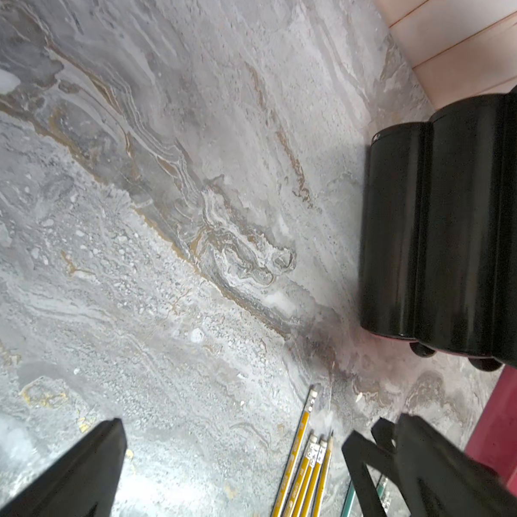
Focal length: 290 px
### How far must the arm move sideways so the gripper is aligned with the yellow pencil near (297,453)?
3.6 cm to the right or so.

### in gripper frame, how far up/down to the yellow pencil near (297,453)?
The gripper should go 18.5 cm down.

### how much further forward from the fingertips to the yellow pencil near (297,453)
10.7 cm ahead.

